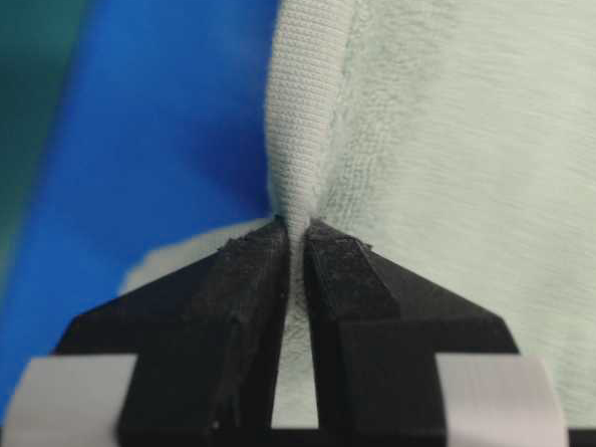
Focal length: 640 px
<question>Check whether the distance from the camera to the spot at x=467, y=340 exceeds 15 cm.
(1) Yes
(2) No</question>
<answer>2</answer>
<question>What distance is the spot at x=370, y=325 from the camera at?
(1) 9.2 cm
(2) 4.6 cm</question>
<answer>1</answer>
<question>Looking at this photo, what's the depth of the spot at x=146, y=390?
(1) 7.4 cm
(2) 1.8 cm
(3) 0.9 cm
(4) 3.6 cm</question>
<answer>1</answer>
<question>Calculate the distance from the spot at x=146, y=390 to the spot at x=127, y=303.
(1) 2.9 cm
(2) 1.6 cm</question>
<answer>1</answer>
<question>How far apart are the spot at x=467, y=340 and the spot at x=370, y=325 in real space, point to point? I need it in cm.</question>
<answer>1.4 cm</answer>
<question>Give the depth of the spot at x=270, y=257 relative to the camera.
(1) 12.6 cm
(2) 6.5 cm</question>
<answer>1</answer>
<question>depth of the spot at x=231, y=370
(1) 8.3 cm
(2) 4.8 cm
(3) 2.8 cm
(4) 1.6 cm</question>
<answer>1</answer>
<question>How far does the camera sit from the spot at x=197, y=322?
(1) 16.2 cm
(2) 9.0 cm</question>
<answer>2</answer>
